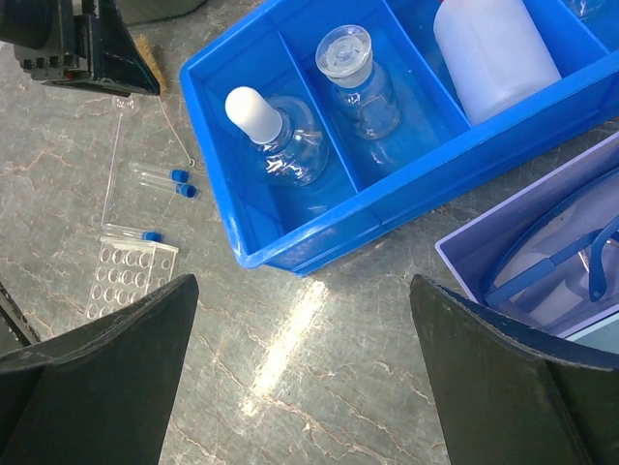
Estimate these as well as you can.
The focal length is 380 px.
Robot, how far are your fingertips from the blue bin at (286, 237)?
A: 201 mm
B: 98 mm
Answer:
B: 98 mm
